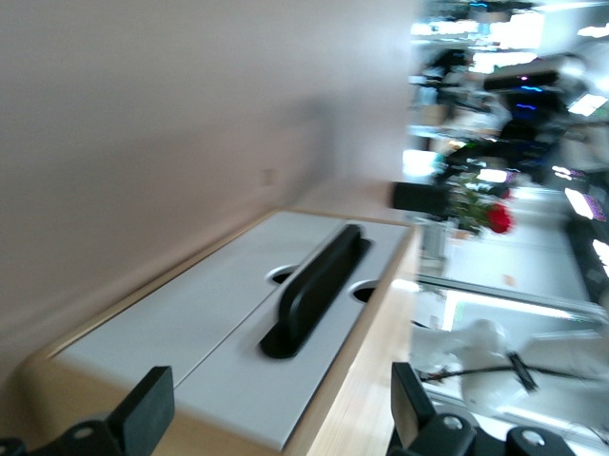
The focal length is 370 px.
Query: distance camera the surface at (x=86, y=372)
Reply in plain English.
Result: I'd say 242 millimetres.
Query: Which sits closer to the camera, the surface at (x=337, y=196) or the surface at (x=91, y=328), in this frame? Reply in plain English.
Result: Should be the surface at (x=91, y=328).
Query: Give me the range from the camera to the surface at (x=33, y=180). Reply in plain English.
Result: I'd say 241 millimetres.
Query: Give me the depth of the surface at (x=143, y=367). Reply in plain English.
Result: It's roughly 243 millimetres from the lens.
